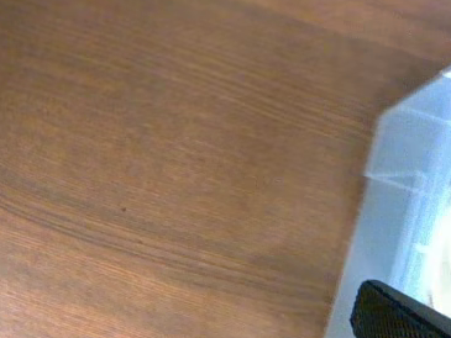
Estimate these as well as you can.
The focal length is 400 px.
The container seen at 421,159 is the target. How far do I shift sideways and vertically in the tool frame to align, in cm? right 17.2 / down 4.4
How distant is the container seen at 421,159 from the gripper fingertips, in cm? 24.7
